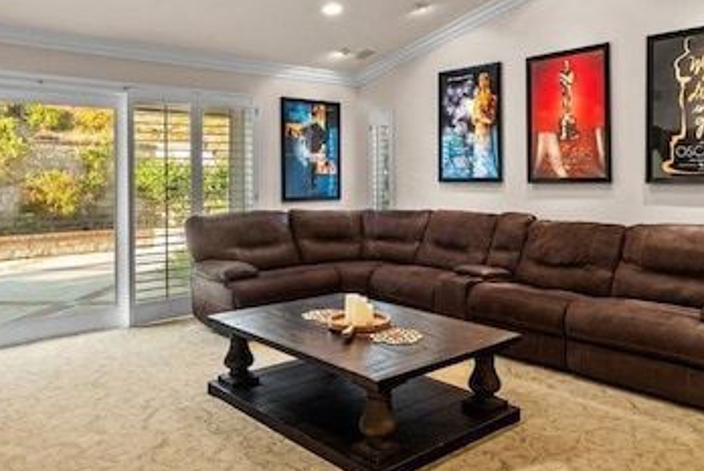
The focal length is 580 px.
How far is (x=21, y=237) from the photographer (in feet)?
15.9

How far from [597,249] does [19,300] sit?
4.54m

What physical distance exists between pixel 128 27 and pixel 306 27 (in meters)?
1.48

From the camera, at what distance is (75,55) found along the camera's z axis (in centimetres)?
498

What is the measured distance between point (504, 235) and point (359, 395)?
2167mm

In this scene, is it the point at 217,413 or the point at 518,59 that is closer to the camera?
the point at 217,413

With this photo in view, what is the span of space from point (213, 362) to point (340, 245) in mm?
2065

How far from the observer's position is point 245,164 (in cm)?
597

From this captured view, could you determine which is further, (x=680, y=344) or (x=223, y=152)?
(x=223, y=152)

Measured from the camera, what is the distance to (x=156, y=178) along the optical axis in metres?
5.40

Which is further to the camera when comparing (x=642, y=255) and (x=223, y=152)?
(x=223, y=152)

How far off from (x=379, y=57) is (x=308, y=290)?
107 inches

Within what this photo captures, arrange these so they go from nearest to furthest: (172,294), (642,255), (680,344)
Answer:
1. (680,344)
2. (642,255)
3. (172,294)

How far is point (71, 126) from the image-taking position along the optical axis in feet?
16.4

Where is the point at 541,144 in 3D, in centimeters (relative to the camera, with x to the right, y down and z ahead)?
(166, -80, 488)

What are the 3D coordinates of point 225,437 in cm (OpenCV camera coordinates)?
(-63, 101, 315)

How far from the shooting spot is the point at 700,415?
125 inches

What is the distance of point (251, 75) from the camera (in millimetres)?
5939

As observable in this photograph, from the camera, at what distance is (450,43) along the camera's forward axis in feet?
18.4

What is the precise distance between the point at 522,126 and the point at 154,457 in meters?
3.80

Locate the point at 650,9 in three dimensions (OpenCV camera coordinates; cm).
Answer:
(224, -170, 401)

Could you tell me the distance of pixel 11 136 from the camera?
15.6ft

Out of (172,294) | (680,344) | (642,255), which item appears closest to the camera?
(680,344)
